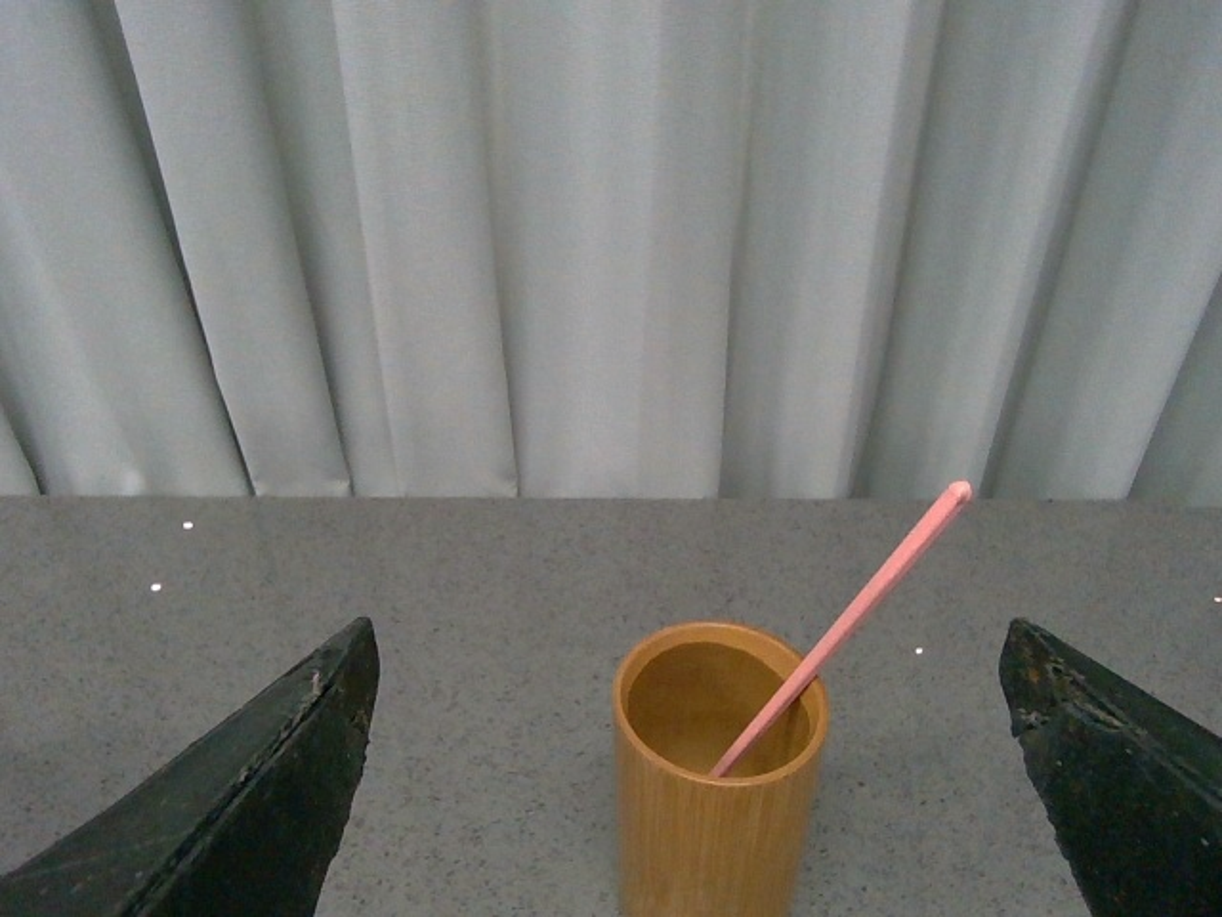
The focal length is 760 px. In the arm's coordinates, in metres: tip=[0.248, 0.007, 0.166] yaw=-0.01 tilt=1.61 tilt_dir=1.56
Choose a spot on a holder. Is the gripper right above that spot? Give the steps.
Holder: at (711, 841)
Where the gripper would land: below the picture
Offset right in the picture ~ 0.022 m
Offset up in the picture ~ 0.096 m
Picture right, in the arm's axes = (cos(yaw), sin(yaw)) = (cos(-0.01), sin(-0.01)) = (1.000, -0.010)
Picture up, in the arm's axes = (-sin(yaw), cos(yaw)) = (0.010, 1.000)
Move = offset right * picture right + offset up * picture up = 0.022 * (1.000, -0.010) + 0.096 * (0.010, 1.000) = (0.023, 0.096) m
New position = tip + move = (0.248, 0.007) + (0.023, 0.096) = (0.271, 0.103) m
Length of the move = sqrt(0.023**2 + 0.096**2) = 0.099 m
Lined up (within 0.02 m)? 0.099 >= 0.02, so no
